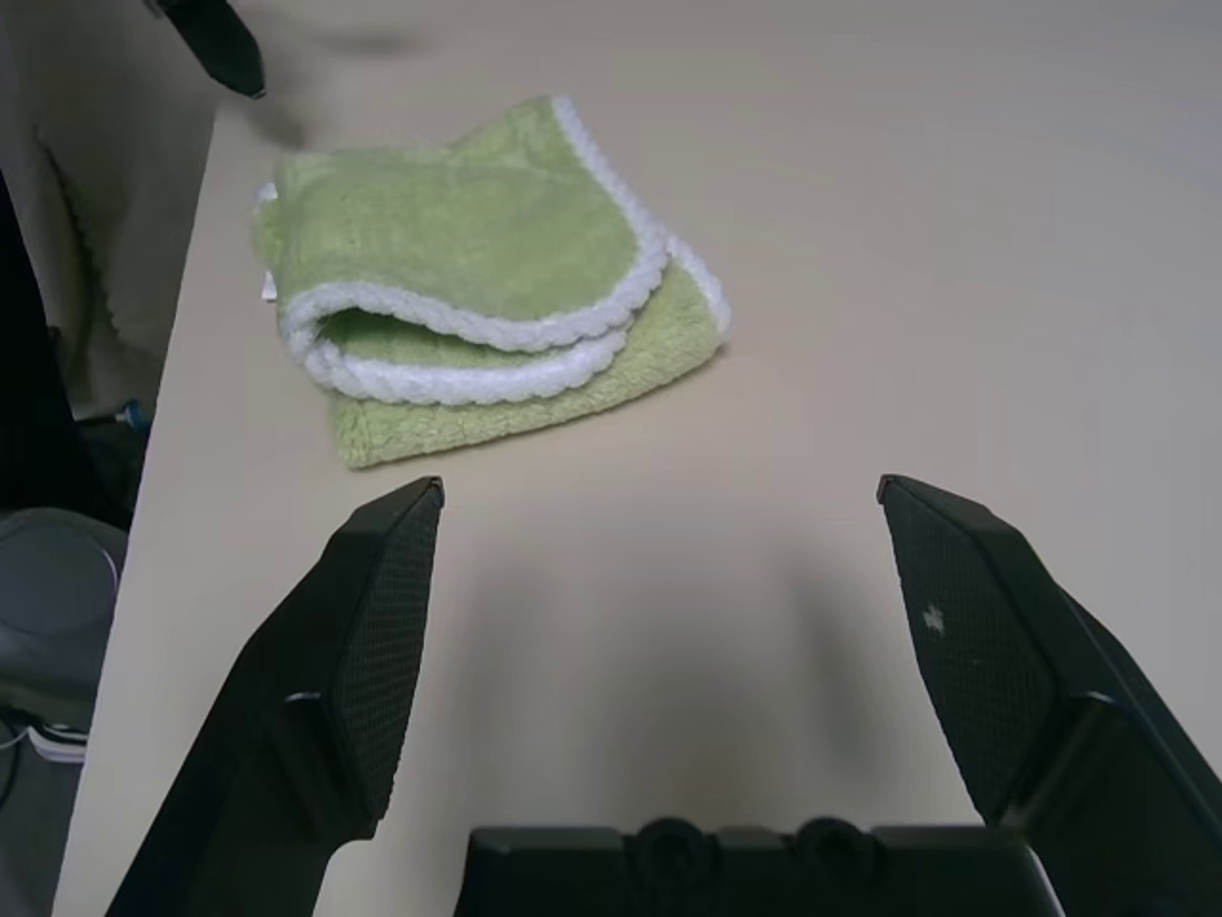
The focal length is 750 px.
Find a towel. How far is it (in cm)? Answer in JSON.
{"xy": [482, 287], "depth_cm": 22.2}
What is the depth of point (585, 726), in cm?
17.3
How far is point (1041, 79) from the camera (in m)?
0.379
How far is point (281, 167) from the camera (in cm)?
24.8
